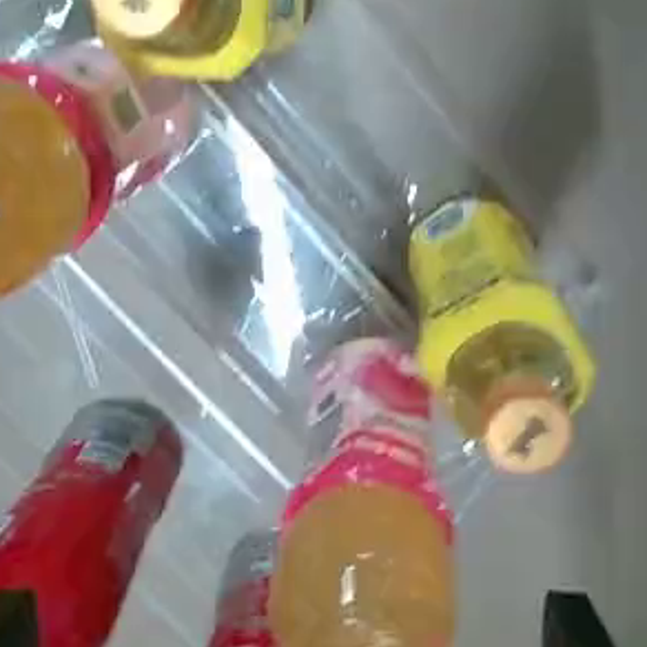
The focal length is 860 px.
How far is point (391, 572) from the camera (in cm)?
28.2
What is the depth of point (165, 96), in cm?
35.9
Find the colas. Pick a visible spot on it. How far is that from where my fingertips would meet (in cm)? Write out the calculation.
Where the fingertips would meet: pixel (297, 605), depth ≈ 15.6 cm
Colas: pixel (76, 539), depth ≈ 28.9 cm
Ahead = object depth - fingertip depth = 28.9 - 15.6 = 13.3 cm
Right of the fingertips ≈ -8.2 cm
Down from the fingertips ≈ 2.1 cm
Distance = √(ahead² + right² + down²) = √(13.3² + (-8.2)² + 2.1²) = 15.8 cm
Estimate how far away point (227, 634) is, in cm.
33.1
